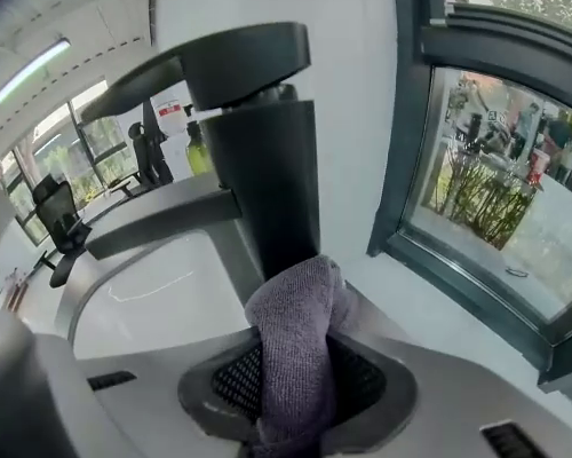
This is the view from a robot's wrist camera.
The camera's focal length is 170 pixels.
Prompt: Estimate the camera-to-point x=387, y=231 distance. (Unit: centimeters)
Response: 53.5

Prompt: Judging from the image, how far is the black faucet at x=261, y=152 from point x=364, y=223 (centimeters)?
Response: 46.3

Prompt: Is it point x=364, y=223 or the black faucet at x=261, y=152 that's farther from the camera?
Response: point x=364, y=223

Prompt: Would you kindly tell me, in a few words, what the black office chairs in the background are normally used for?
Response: Sitting at a desk

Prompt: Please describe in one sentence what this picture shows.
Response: A gripper holds a greyish-purple cloth in front of a black faucet and a white sink beside a window, with black office chairs in the background.

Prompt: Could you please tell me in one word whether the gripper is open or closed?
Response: Closed

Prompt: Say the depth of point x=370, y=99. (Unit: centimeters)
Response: 26.0

